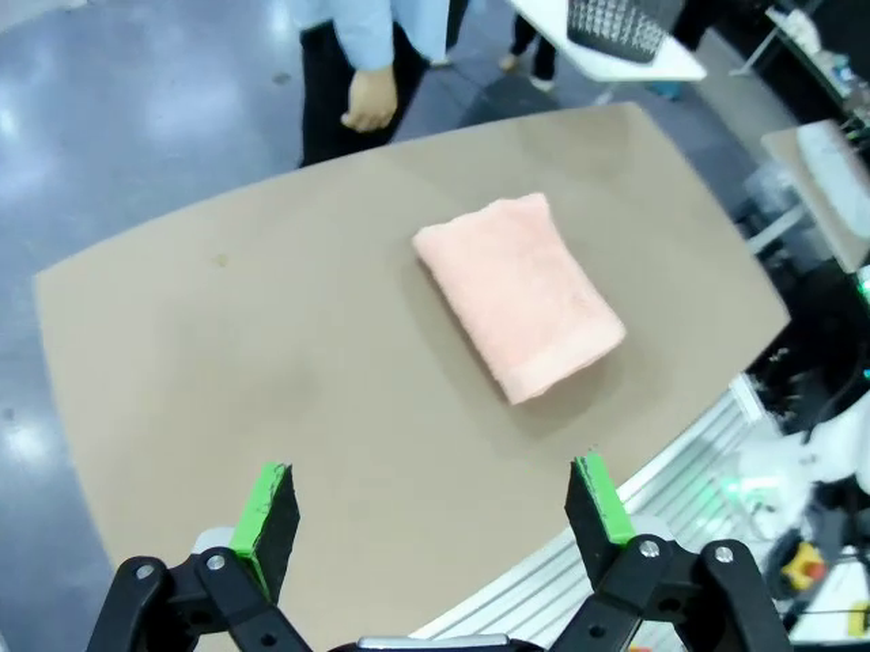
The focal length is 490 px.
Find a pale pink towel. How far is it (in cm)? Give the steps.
Location: (536, 318)
Endpoints: (474, 213), (571, 372)
Span in pixels = √((571 − 474)² + (372 − 213)²) = 186 px
Real span ≈ 23.7 cm
Distance = focal length × real span ÷ span in pixels = 490 × 23.7 ÷ 186 = 62.4 cm
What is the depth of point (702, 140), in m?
2.713
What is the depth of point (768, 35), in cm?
307.8
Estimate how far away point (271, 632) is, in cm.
7.2
